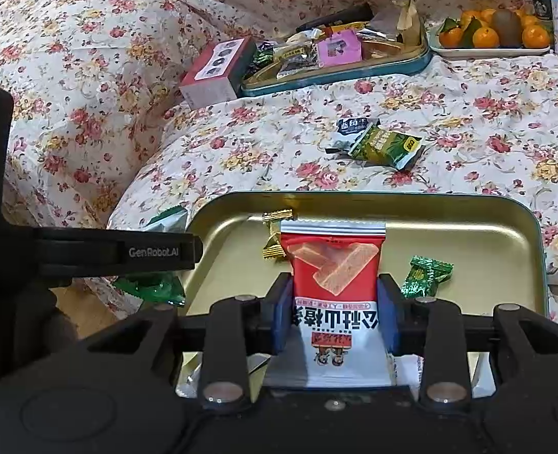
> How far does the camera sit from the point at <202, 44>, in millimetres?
Depth: 667 millimetres.
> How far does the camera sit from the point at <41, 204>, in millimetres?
Depth: 505 millimetres.
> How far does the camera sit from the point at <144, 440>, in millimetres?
Depth: 47 millimetres.
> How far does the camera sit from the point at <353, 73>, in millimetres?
Depth: 504 millimetres.
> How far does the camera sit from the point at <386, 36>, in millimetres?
Depth: 508 millimetres.
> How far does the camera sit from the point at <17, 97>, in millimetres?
Depth: 472 millimetres.
